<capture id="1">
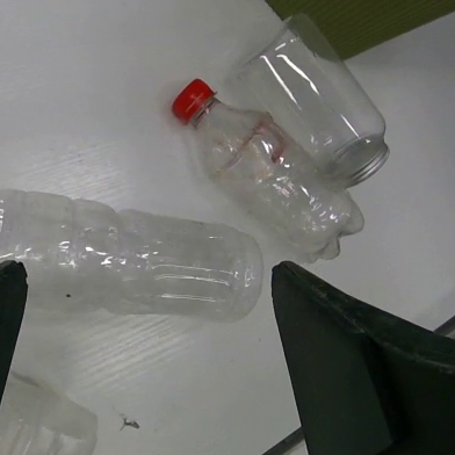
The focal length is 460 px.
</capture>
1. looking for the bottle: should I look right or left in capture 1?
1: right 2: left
2
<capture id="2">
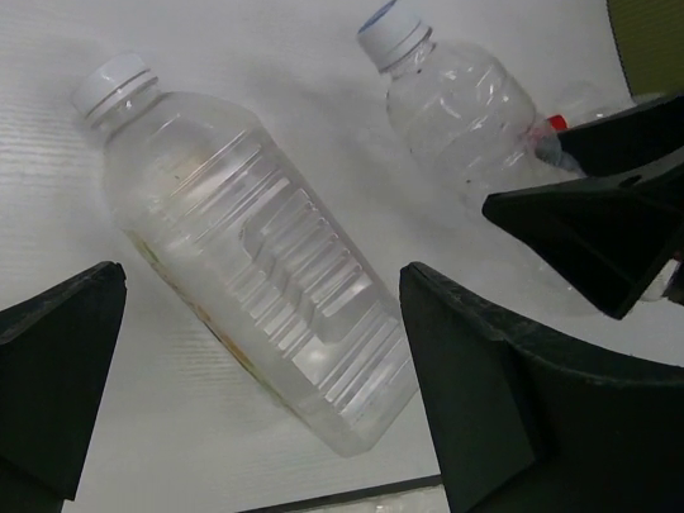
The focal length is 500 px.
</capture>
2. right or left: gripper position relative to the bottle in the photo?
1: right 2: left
1
